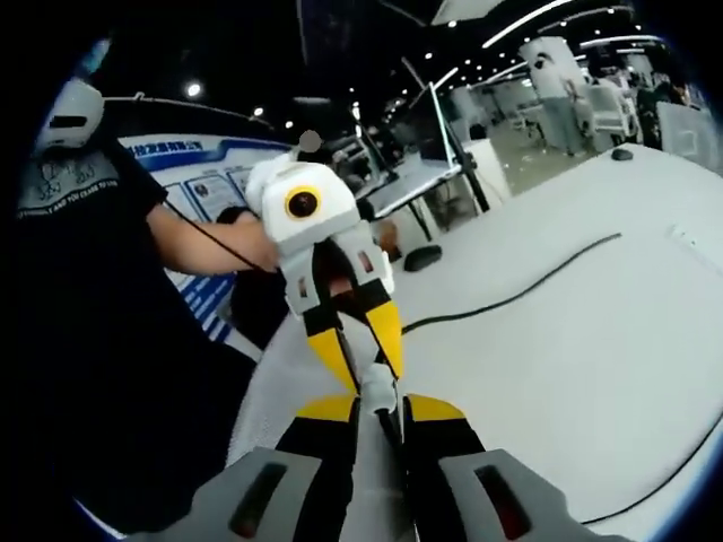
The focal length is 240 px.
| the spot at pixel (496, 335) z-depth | 29.7 cm |
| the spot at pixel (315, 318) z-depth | 16.3 cm |
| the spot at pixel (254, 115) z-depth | 243.5 cm |
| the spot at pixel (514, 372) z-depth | 23.8 cm |
